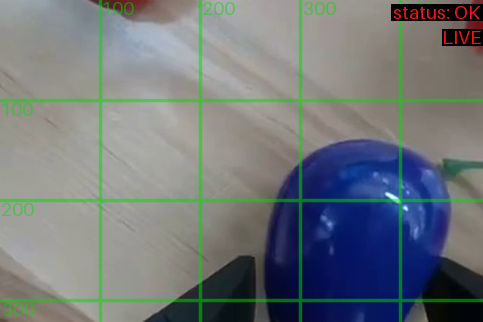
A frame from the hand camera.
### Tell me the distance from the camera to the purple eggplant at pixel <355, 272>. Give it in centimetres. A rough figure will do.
9 centimetres

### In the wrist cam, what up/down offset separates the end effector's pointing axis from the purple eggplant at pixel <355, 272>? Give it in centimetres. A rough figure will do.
1 centimetre up

